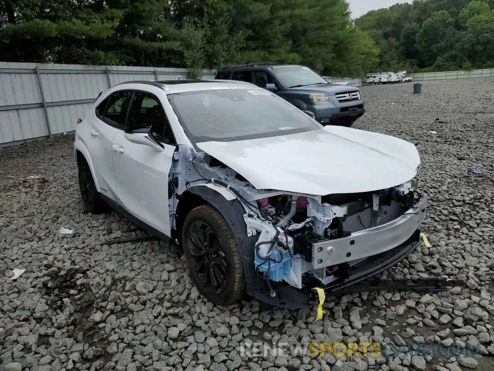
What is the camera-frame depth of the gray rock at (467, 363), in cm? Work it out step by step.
Edges: (458, 359), (478, 364)
Physical size parallel to the image plane ~ 13.0 cm
Size in pixels = sqrt((478 - 458)**2 + (364 - 359)**2) = 21 px
Focal length ~ 400 px
Distance = focal length * physical size / size in pixels = 400 * 13.0 / 21 = 247.6 cm
